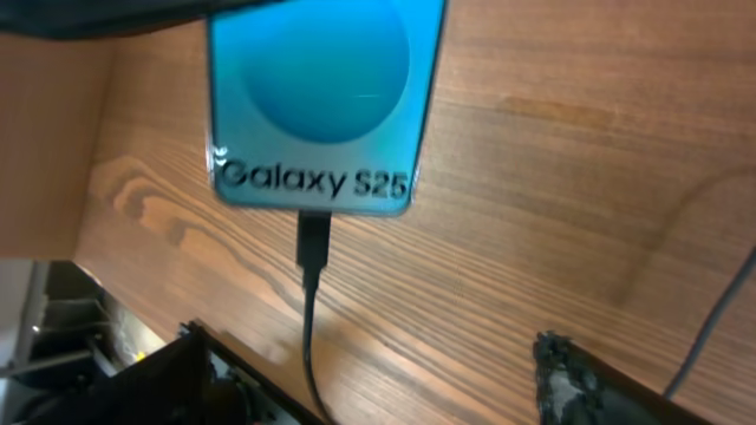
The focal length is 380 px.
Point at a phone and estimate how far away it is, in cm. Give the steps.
Pixel: (324, 63)
Edges: (210, 107), (428, 107)
Span in pixels = 428 - 210 = 218 px
True span ≈ 6.7 cm
Depth = focal length * true span / span in pixels = 380 * 6.7 / 218 = 11.7 cm
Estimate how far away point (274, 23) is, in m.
0.112
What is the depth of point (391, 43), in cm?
11.3
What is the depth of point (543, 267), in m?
0.305
